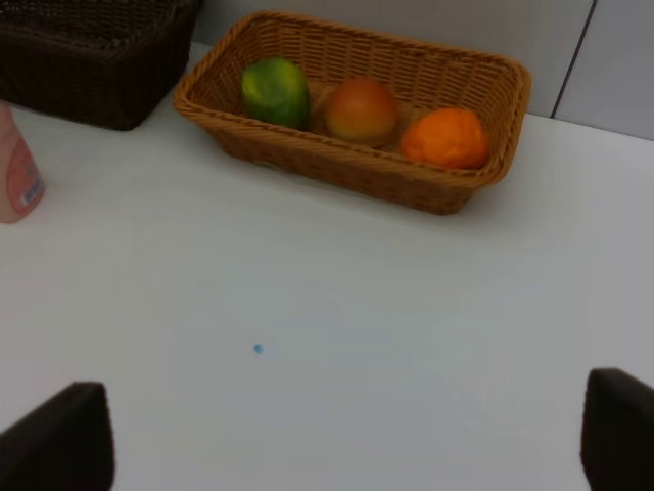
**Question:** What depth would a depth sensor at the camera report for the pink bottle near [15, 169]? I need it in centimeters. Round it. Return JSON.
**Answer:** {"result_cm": 48}

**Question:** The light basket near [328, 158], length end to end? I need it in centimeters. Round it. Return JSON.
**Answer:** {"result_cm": 28}

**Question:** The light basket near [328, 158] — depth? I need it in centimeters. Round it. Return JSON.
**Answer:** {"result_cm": 50}

